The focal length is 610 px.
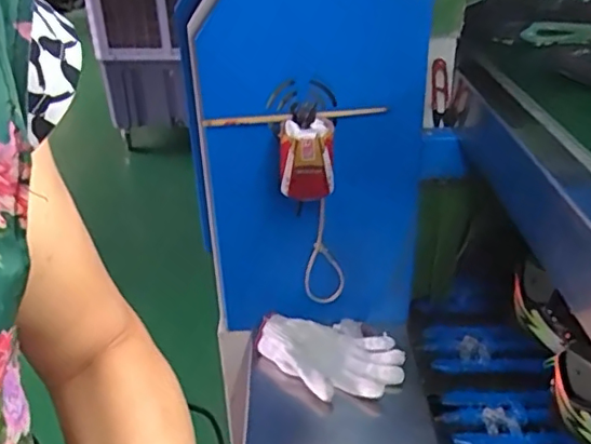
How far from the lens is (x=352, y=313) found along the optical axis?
91.4cm

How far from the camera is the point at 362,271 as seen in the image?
0.89 m

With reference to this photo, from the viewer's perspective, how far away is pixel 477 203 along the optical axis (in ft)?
2.90

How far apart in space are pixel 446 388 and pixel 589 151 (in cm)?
42.1

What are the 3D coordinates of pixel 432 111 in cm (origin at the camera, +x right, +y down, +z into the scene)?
(18.3, -14.7, 81.2)

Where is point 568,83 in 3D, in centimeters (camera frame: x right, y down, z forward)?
(31.3, -15.8, 69.6)

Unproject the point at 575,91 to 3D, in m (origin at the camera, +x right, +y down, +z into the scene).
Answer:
(0.315, -0.147, 0.683)

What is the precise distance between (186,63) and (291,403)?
0.47 m

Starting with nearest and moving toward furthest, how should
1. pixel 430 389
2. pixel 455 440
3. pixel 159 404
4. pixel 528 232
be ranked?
pixel 159 404 → pixel 528 232 → pixel 455 440 → pixel 430 389

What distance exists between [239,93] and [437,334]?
524 mm

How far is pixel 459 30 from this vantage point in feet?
2.47

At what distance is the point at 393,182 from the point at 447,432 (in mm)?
332

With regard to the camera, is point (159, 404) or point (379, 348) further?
point (379, 348)

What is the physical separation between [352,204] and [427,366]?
10.31 inches

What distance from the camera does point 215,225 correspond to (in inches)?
34.36

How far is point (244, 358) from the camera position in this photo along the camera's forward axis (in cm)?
88.6

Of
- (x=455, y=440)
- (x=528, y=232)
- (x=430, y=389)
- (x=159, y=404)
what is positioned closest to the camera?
(x=159, y=404)

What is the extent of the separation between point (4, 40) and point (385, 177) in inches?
25.20

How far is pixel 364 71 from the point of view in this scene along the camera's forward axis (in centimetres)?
88.6

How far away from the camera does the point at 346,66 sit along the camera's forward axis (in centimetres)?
91.2

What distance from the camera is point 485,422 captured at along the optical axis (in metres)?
0.79

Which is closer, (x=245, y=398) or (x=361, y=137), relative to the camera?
(x=361, y=137)

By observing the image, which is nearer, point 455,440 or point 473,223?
point 455,440
